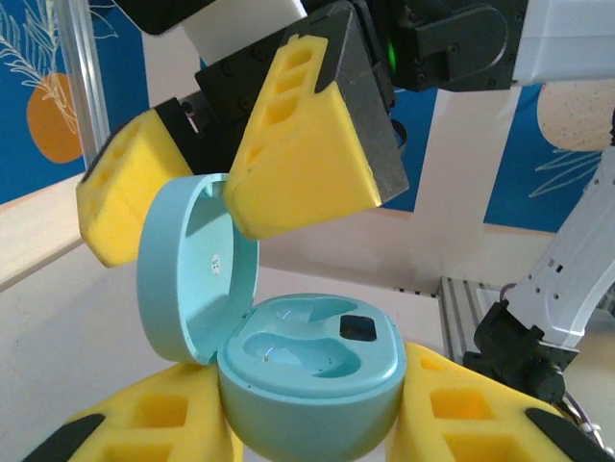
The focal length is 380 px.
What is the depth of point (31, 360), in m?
0.487
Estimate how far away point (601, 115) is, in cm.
57.0
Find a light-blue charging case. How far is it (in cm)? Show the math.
Location: (312, 363)
Edge pixels: (143, 229), (382, 437)
Span in the image = sqrt((382 - 143)^2 + (437 - 229)^2) = 317 px
Physical span: about 5.7 cm
Distance = focal length * physical span / span in the image = 380 * 5.7 / 317 = 6.8 cm
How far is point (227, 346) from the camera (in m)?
0.075
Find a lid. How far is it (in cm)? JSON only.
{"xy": [197, 265], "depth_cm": 8.5}
